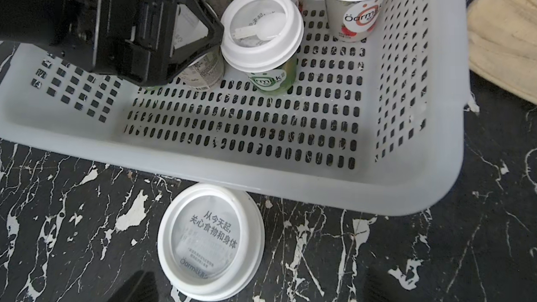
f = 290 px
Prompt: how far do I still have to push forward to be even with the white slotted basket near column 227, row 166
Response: 7.7 cm

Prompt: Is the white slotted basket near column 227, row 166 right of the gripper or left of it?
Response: Left

